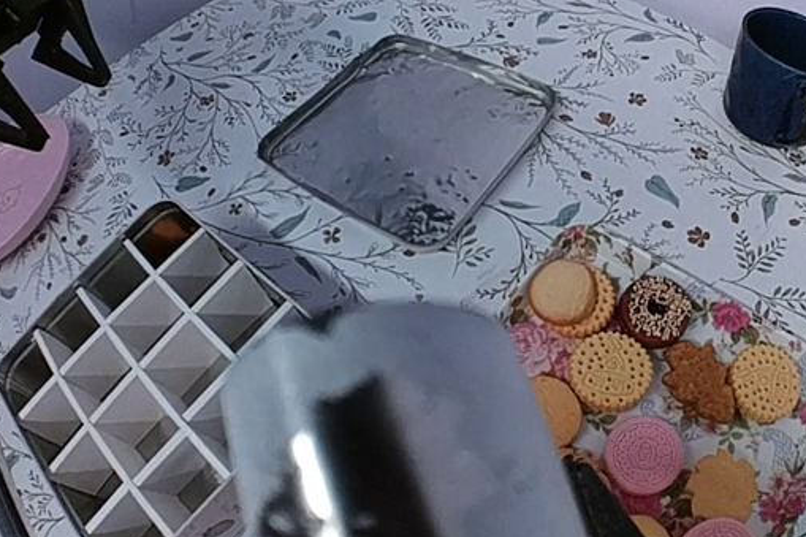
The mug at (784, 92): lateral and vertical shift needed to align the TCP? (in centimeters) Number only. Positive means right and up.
23.8, 2.1
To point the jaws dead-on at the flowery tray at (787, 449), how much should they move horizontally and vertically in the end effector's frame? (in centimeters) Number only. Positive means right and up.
18.7, -14.3
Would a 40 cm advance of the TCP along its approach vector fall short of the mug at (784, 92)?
No
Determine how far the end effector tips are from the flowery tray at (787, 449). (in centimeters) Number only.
25.9
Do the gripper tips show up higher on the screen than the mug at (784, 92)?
No
